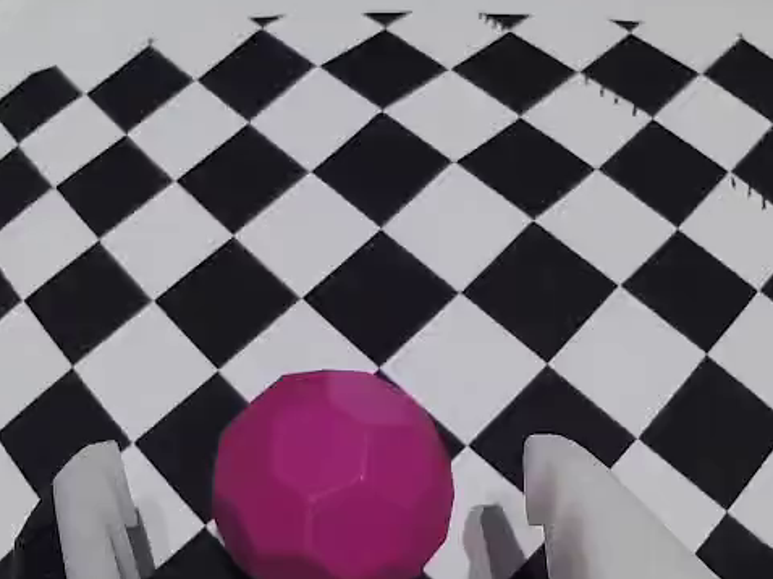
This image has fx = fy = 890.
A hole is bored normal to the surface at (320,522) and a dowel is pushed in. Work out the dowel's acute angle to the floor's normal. 34°
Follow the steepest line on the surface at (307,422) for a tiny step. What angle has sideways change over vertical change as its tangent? 78°
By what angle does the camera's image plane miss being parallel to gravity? 58°
